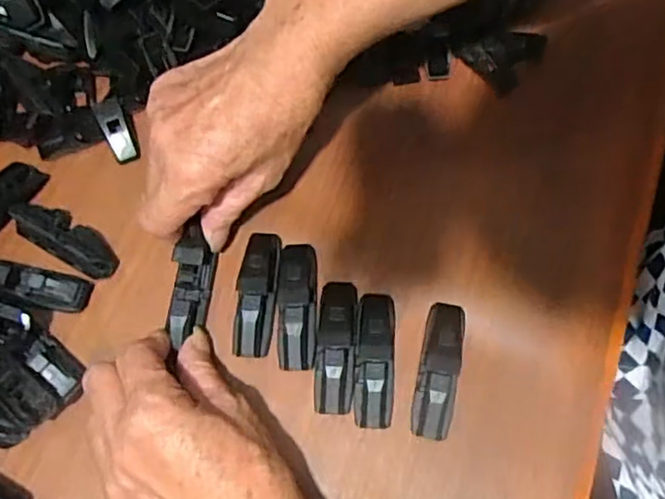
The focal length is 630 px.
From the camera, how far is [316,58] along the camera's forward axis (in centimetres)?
30.4

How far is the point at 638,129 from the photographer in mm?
407

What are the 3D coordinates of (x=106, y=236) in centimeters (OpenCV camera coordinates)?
(-14.1, -0.8, 39.2)

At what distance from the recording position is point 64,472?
34.3 cm

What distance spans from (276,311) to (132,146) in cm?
14.7

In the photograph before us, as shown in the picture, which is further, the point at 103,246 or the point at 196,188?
the point at 103,246

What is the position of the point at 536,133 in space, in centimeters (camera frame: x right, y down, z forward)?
(13.6, -7.7, 41.7)

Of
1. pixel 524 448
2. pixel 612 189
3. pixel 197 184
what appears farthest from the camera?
pixel 612 189

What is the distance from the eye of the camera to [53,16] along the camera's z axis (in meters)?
0.407

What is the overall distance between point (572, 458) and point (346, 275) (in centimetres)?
16.0

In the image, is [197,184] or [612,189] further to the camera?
[612,189]

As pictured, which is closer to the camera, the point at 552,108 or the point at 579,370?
the point at 579,370

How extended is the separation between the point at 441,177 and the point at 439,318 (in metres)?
0.103

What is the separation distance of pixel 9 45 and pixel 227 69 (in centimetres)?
20.4

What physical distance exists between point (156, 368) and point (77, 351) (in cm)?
8.6

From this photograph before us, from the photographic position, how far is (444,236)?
39.2cm

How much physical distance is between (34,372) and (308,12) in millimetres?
236

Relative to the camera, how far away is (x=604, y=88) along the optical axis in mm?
423

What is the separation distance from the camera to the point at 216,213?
1.146ft

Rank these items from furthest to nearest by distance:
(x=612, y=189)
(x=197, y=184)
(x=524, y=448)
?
(x=612, y=189) → (x=524, y=448) → (x=197, y=184)

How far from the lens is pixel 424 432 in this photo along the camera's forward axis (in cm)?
33.6

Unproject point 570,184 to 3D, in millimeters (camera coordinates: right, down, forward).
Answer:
(151, -41, 401)

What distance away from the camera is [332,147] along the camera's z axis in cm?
40.4
